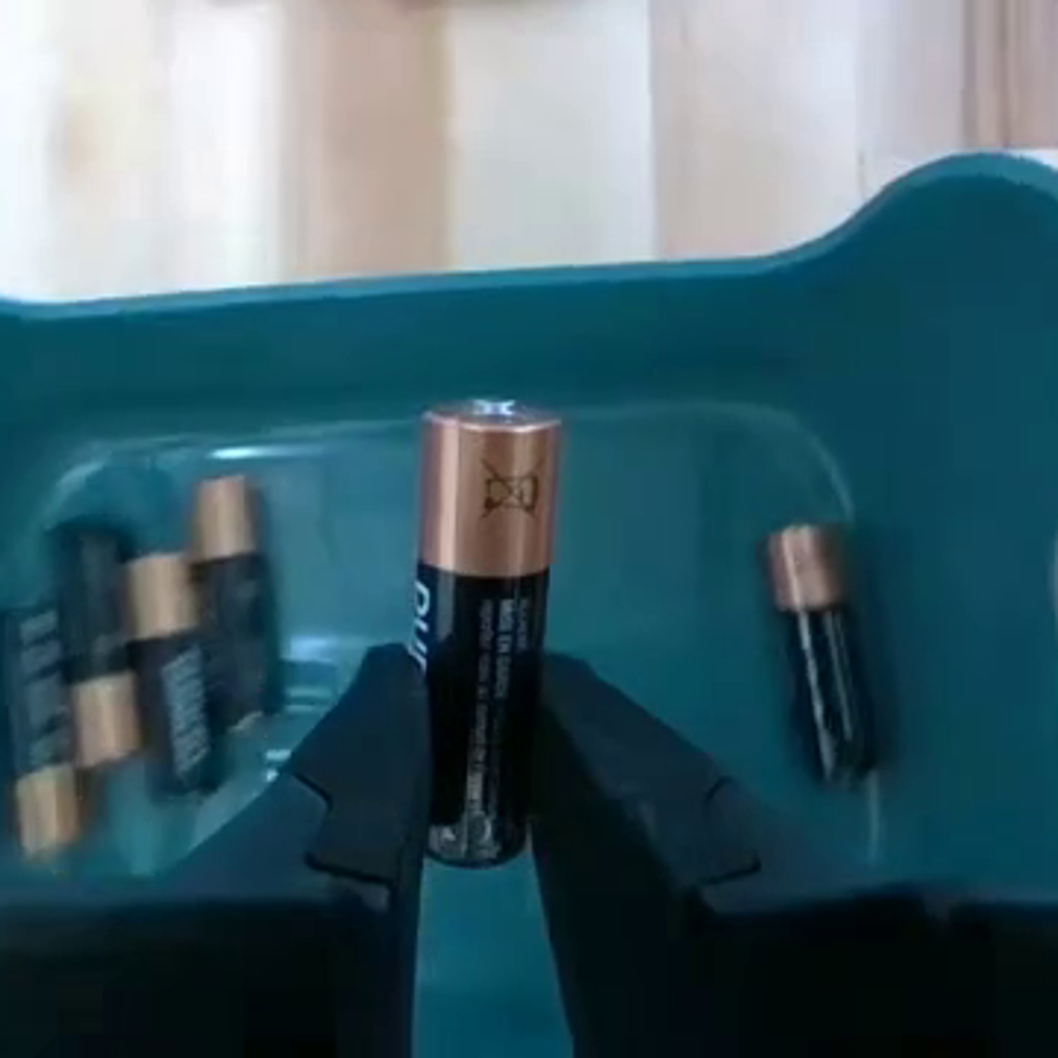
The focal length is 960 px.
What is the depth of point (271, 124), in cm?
20.8
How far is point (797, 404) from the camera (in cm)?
18.7
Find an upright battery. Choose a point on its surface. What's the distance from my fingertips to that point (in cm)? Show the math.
Where the fingertips would meet: at (482, 707), depth ≈ 11.0 cm
Upright battery: at (489, 630), depth ≈ 9.4 cm
Ahead = object depth - fingertip depth = 9.4 - 11.0 = -1.6 cm
Right of the fingertips ≈ -0.1 cm
Down from the fingertips ≈ -1.0 cm
Total distance = √(ahead² + right² + down²) = √((-1.6)² + (-0.1)² + (-1.0)²) = 1.9 cm
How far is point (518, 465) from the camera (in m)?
0.091
